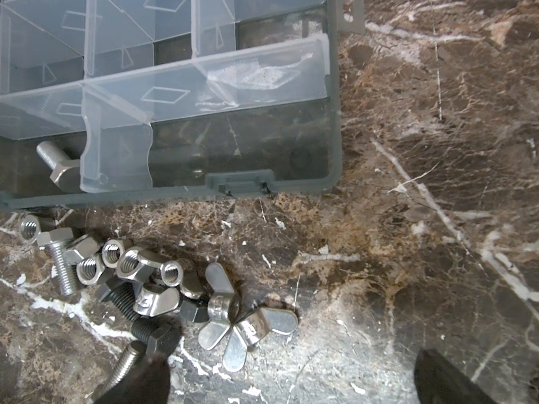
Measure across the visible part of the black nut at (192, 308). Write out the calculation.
True size ≈ 1.9 cm
Edges: (179, 308), (207, 310)
Apparent size = √((207 - 179)² + (310 - 308)²) = 28 px
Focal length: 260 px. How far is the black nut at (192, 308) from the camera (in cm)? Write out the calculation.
Depth = focal length × true size / apparent size = 260 × 1.9 / 28 = 17.6 cm
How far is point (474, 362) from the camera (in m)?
0.15
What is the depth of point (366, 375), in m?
0.17
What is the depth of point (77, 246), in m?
0.19
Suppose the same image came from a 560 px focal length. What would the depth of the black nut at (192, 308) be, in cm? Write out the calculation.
Depth = focal length × true size / apparent size = 560 × 1.9 / 28 = 38.0 cm
